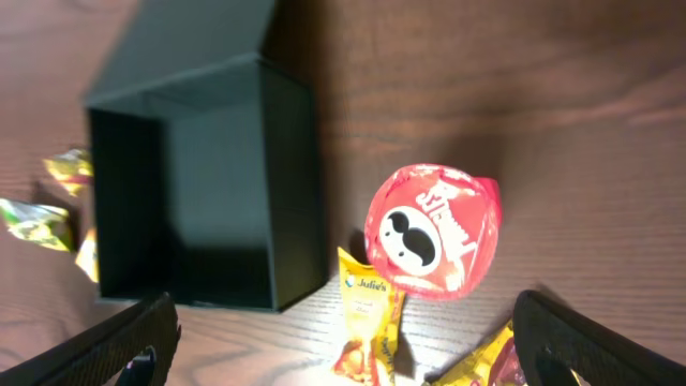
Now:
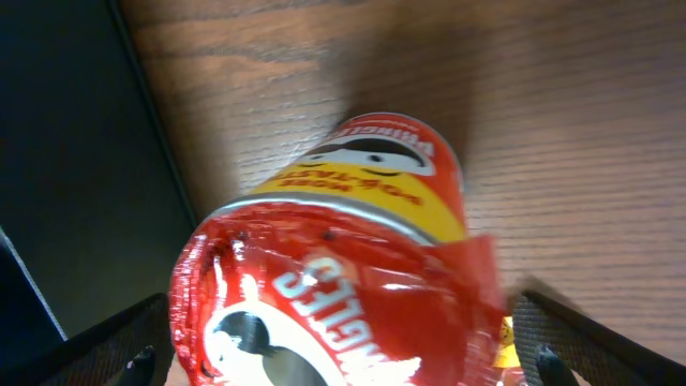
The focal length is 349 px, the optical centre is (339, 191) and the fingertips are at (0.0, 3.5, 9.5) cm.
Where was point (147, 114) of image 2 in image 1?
[316, 165]
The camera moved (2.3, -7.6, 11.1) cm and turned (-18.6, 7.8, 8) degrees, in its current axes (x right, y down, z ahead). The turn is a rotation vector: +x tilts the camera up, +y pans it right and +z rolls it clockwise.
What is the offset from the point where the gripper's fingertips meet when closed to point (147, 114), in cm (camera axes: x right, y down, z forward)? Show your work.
In image 1: (316, 165)
Lens distortion: small
Corrected for the turn = (316, 165) rotated by (18.6, -7.8, -8) degrees = (251, 50)
Disparity in x = 251 - 147 = 104 px
Pixels from centre = 251 - 339 = -88 px
Depth = (focal length · move right - pixels from centre · move ahead) / disparity = (349 · 2.3 - (-88) · 11.1) / 104 = (802.7 - (-976.8)) / 104 = 1779.5 / 104 = 17.1 cm
Right of the camera = (x - centre x) · depth / focal length = (147 - 339) · 17.1 / 349 = -9.4 cm
Down from the camera = (y - centre y) · depth / focal length = (114 - 191) · 17.1 / 349 = -3.8 cm
From the fingertips = (right, down, depth) - fingertips = (-9.4, -3.8, 17.1) - (0.0, 3.5, 9.5) = (-9.4, -7.3, 7.6) cm
Is that point where the fingertips would close? no
